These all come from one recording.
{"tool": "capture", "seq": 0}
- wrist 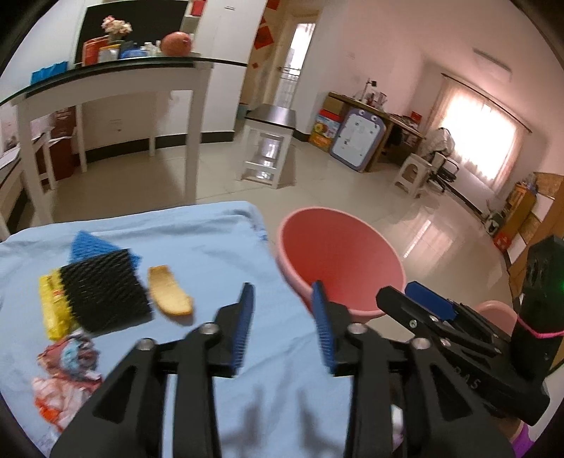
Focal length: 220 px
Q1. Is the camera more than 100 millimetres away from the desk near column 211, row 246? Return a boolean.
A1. true

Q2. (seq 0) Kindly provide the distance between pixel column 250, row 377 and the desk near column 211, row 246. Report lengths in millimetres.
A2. 185 millimetres

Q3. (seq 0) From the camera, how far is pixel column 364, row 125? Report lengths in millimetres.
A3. 2115 millimetres

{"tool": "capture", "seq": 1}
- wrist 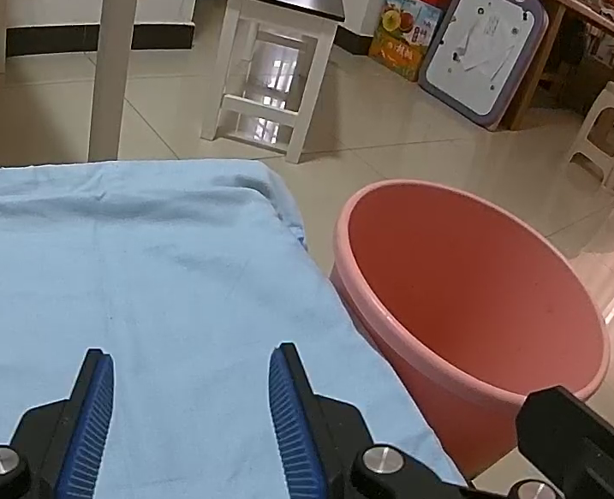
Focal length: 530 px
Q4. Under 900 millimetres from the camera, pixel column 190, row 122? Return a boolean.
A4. false

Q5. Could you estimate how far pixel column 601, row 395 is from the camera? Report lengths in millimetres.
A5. 1188 millimetres

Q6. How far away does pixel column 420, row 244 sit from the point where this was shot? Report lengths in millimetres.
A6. 441 millimetres

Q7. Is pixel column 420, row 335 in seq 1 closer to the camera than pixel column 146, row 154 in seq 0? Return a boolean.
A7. true

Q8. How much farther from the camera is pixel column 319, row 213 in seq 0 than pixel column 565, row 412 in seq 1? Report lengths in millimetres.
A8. 279 millimetres

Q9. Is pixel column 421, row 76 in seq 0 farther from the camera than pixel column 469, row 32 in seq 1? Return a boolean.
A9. true

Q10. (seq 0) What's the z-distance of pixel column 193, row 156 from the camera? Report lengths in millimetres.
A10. 692 millimetres

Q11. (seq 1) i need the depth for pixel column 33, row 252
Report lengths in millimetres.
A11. 283 millimetres

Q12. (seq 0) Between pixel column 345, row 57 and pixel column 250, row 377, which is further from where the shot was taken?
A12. pixel column 345, row 57

